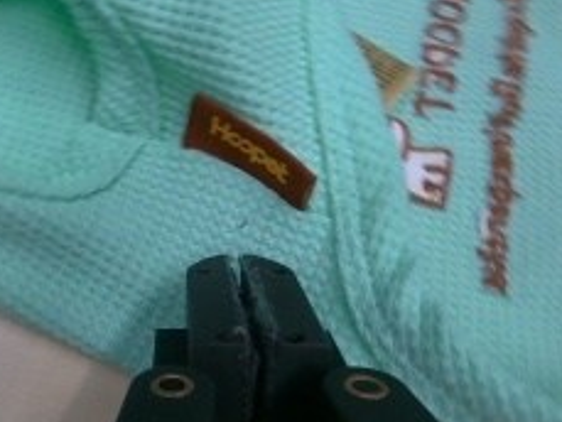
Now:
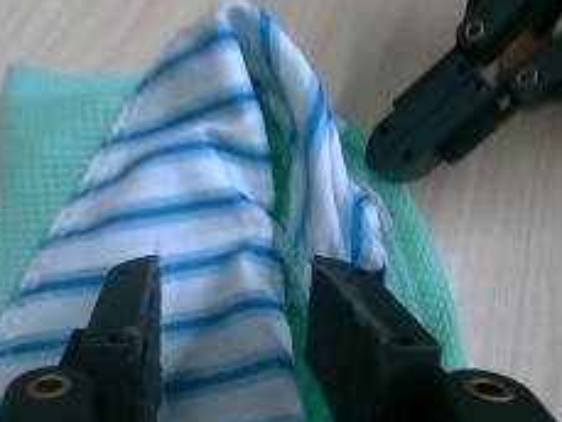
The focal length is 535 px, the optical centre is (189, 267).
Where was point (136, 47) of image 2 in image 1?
out of view
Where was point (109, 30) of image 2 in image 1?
out of view
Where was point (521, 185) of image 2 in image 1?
out of view
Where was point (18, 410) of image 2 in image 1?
on the gripper
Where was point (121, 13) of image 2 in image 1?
out of view
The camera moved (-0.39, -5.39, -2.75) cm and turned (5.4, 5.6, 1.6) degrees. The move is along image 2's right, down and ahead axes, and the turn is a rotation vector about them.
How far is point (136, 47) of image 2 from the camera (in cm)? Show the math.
In image 1: out of view, so can't triangulate
Estimated depth ≈ 20.4 cm
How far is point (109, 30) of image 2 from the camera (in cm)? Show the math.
In image 1: out of view, so can't triangulate
Estimated depth ≈ 20.5 cm
